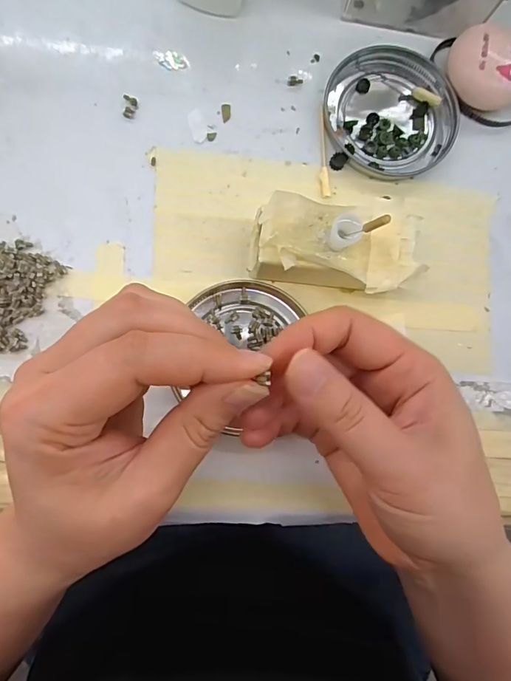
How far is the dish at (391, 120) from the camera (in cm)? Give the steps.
Edges: (322, 112), (459, 112)
Real span ~ 8.1 cm
Span in the image = 459 - 322 = 137 px
Focal length ~ 430 px
Depth = focal length * real span / span in the image = 430 * 8.1 / 137 = 25.4 cm
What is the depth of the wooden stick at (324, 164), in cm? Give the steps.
Edges: (319, 111), (329, 198)
Real span ~ 5.1 cm
Span in the image = sqrt((329 - 319)**2 + (198 - 111)**2) = 88 px
Depth = focal length * real span / span in the image = 430 * 5.1 / 88 = 24.9 cm
